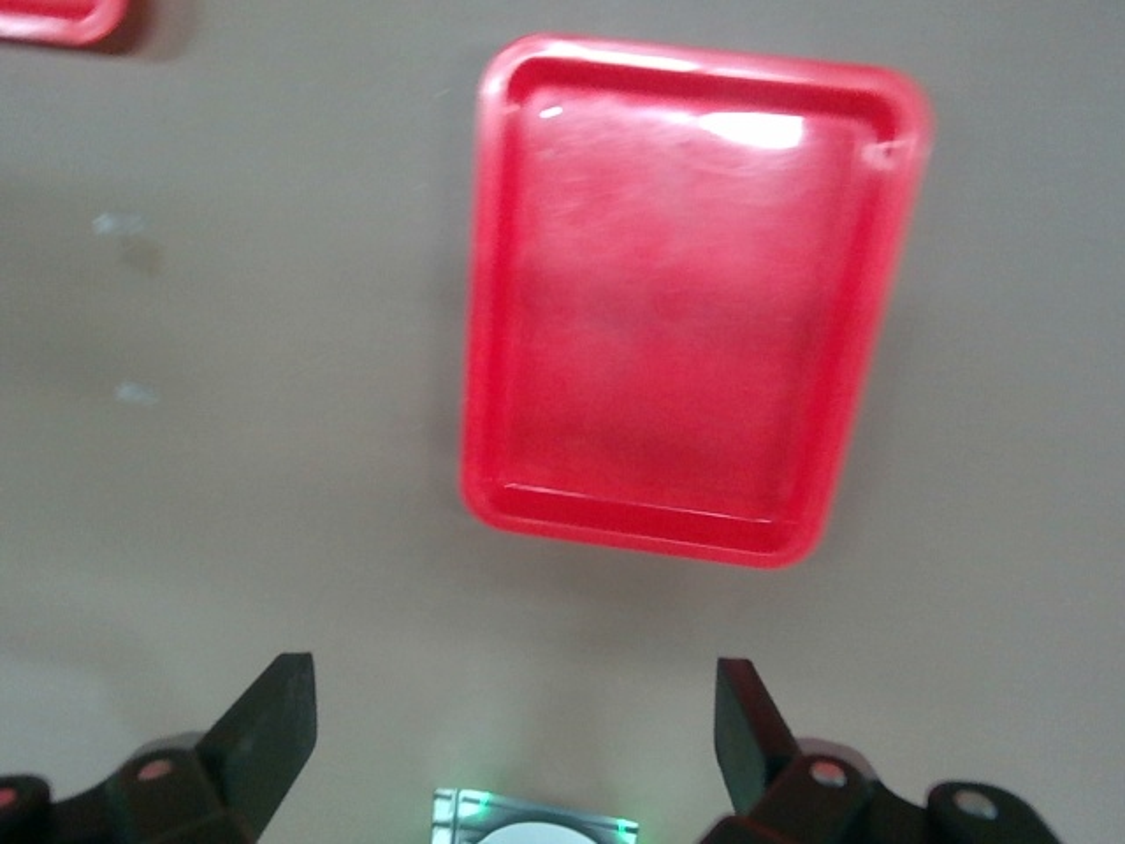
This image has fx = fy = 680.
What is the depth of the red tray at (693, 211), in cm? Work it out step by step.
Real size ≈ 33.0 cm
Edge pixels: (659, 551), (711, 51)
Size in the image = √((711 - 659)² + (551 - 51)²) = 503 px
Depth = focal length × real size / size in the image = 680 × 33.0 / 503 = 44.6 cm
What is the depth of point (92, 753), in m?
0.69
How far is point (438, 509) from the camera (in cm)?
54.5
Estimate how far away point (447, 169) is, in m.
0.46
